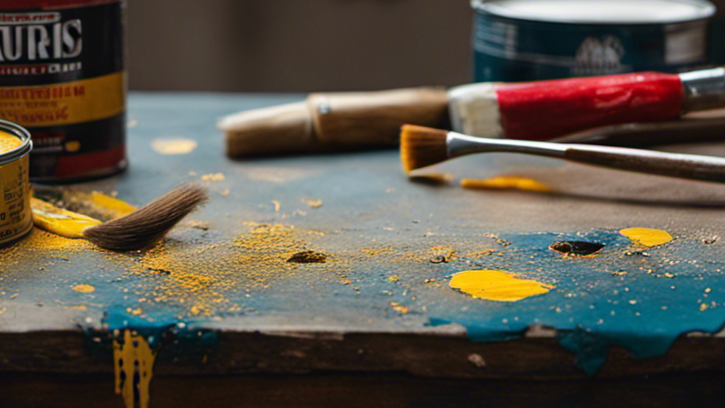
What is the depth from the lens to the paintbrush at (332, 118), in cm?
103.0
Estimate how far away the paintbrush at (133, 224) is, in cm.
91.1
